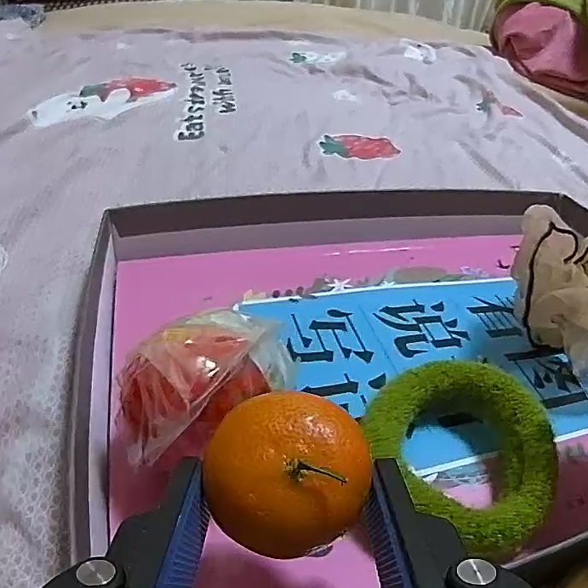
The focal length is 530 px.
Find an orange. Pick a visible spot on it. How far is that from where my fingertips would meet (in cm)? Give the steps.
Where the fingertips would meet: at (291, 473), depth ≈ 13.1 cm
Orange: at (288, 460), depth ≈ 10.3 cm
Ahead = object depth − fingertip depth = 10.3 − 13.1 = -2.8 cm
Right of the fingertips ≈ 0.0 cm
Down from the fingertips ≈ -1.0 cm
Straight-line distance = √(ahead² + right² + down²) = √((-2.8)² + 0.0² + (-1.0)²) = 3.0 cm
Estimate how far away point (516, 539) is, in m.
0.138
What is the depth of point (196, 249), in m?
0.282
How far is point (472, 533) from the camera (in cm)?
13.6
